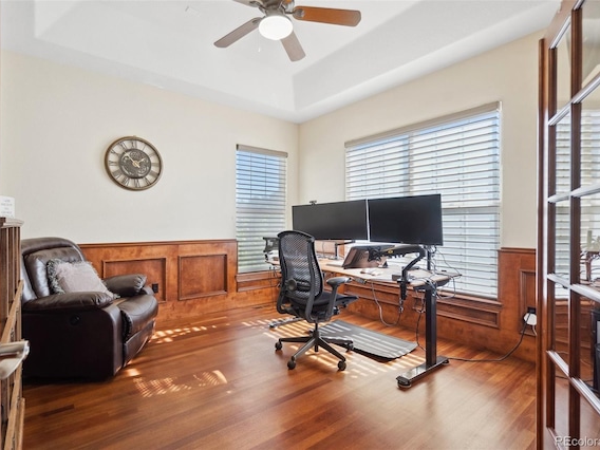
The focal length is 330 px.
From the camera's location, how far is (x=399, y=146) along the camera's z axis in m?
3.71

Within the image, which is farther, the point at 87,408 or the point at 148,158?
the point at 148,158

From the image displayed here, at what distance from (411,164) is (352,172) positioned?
32.5 inches

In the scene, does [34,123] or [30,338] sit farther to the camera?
[34,123]

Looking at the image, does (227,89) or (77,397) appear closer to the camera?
(77,397)

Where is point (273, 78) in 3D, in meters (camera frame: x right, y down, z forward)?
(-0.35, -1.85, 4.10)

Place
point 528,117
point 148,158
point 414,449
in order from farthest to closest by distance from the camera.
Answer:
1. point 148,158
2. point 528,117
3. point 414,449

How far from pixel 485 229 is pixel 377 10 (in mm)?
2227

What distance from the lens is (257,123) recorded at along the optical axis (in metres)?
4.47

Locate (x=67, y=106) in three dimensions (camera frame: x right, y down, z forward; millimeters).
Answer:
(-2283, -1164, 3077)

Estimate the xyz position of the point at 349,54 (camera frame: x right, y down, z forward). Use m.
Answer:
(0.53, -1.86, 3.57)

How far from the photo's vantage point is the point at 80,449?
159 centimetres

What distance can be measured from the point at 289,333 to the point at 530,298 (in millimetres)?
2135

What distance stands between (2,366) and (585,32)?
162cm

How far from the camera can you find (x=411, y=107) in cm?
356

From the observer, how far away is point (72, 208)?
3.11 m

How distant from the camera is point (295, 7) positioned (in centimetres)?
226

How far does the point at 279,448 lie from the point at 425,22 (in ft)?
11.2

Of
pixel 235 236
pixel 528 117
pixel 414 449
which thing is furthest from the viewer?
pixel 235 236

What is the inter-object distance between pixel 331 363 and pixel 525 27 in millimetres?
3063

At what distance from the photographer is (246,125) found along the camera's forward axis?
4.36 m

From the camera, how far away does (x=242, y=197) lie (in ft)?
14.3

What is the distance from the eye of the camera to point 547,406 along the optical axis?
3.98 feet
